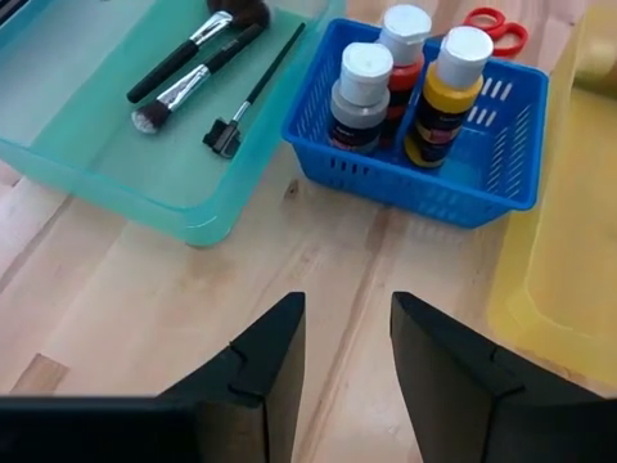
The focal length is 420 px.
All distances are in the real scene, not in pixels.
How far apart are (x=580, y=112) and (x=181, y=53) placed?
329 mm

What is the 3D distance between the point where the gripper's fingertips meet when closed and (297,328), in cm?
2.9

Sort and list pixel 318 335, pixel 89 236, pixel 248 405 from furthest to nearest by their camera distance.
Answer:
pixel 89 236 > pixel 318 335 > pixel 248 405

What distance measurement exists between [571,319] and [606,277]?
0.04m

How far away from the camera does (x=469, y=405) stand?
6.4cm

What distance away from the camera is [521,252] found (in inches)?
9.22

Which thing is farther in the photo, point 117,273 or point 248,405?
point 117,273

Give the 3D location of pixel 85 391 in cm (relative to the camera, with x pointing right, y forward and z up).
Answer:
(-12.8, 23.6, -9.2)

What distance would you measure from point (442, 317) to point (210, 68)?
303 mm

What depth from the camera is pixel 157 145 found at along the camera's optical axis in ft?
1.02

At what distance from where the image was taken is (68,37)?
354 mm

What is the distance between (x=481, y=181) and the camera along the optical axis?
30.2 cm

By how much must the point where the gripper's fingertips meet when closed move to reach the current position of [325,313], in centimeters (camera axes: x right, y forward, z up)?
(0.0, 15.1, -3.1)

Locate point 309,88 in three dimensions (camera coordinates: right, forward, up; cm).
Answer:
(0.0, 27.2, 9.3)

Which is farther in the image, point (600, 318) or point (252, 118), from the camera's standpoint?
point (252, 118)

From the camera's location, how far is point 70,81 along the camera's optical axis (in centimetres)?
33.4

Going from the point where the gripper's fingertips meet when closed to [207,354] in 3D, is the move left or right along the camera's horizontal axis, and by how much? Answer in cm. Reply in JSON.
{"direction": "left", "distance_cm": 7.1}

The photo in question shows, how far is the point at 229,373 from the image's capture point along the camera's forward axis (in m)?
0.06

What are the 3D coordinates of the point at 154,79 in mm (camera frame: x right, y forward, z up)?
(-121, 327, 119)

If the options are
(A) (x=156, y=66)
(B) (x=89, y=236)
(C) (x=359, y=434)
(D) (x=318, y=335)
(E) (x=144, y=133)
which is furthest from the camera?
(A) (x=156, y=66)

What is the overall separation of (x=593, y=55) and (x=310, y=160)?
25.1 cm

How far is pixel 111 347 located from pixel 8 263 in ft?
0.30

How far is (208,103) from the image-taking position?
1.080 ft

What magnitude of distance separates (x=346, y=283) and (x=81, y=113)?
0.790ft

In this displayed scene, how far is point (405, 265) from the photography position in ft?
0.90

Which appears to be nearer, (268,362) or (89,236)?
(268,362)

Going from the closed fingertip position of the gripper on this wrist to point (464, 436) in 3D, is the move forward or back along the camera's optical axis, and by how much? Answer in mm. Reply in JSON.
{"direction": "back", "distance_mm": 43}
